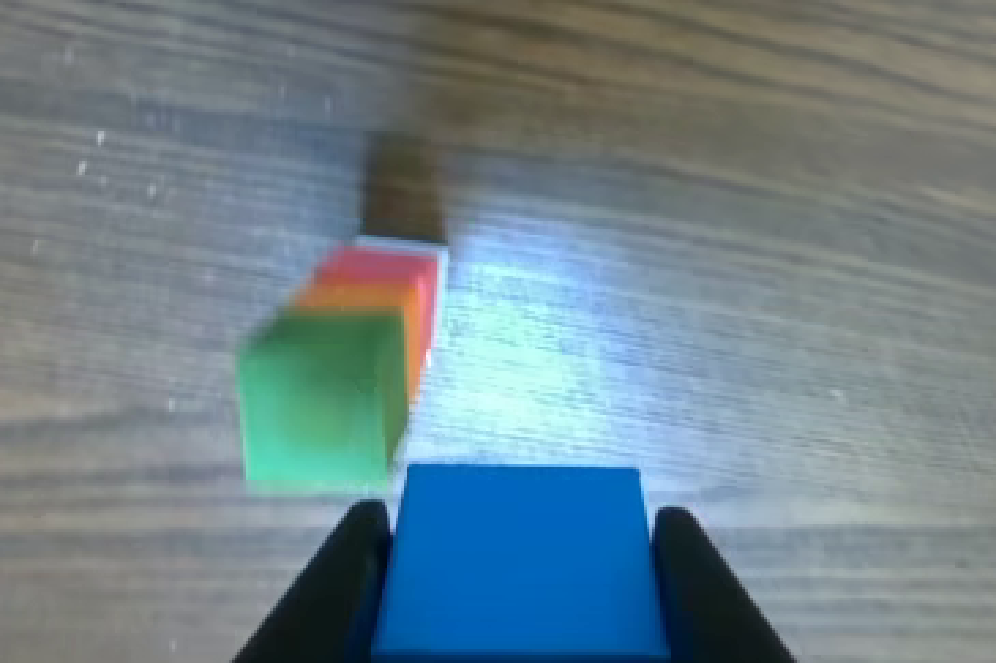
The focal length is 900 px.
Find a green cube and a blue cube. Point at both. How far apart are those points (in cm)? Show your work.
Green cube: at (320, 364), depth ≈ 15.5 cm
Blue cube: at (522, 650), depth ≈ 8.1 cm
Offset across the image ≈ 3.9 cm
Depth offset = 15.5 - 8.1 = 7.4 cm
Total distance = sqrt(offset across the image^2 + depth offset^2) = sqrt(3.9^2 + 7.4^2) = 8.4 cm
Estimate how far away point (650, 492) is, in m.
0.27
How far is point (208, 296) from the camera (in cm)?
25.8
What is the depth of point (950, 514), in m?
0.27
